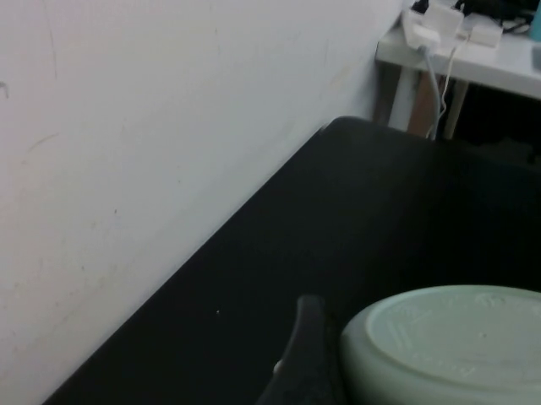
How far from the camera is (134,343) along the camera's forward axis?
396 mm

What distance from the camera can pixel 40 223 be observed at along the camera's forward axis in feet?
1.04

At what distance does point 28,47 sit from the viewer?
268 millimetres

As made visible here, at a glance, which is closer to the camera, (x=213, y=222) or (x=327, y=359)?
(x=327, y=359)

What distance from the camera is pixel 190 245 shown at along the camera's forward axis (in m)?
0.48

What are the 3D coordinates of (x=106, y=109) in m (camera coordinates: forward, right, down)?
(0.329, -0.106, -0.063)

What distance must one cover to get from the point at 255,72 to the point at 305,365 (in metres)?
0.43

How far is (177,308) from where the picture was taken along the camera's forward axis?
0.43m

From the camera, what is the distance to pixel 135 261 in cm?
41.5

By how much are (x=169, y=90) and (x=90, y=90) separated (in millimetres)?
75

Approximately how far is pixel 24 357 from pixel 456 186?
481mm

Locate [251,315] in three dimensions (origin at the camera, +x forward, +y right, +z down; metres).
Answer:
(0.423, -0.018, 0.089)

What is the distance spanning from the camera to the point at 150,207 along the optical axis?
40.8cm

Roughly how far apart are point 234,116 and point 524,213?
1.124 ft

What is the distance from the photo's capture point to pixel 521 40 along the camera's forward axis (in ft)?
2.59

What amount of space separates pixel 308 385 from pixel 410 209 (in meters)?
0.51

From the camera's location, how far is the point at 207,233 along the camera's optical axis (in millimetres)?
500

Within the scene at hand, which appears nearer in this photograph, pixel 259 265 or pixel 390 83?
pixel 259 265

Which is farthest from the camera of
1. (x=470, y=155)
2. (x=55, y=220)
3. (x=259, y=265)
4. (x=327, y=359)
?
(x=470, y=155)

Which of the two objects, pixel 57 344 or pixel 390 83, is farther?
pixel 390 83

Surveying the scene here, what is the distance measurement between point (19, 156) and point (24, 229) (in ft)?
0.15

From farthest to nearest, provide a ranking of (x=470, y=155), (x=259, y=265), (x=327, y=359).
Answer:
(x=470, y=155) → (x=259, y=265) → (x=327, y=359)

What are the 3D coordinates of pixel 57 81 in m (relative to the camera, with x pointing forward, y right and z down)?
(0.290, -0.121, -0.071)
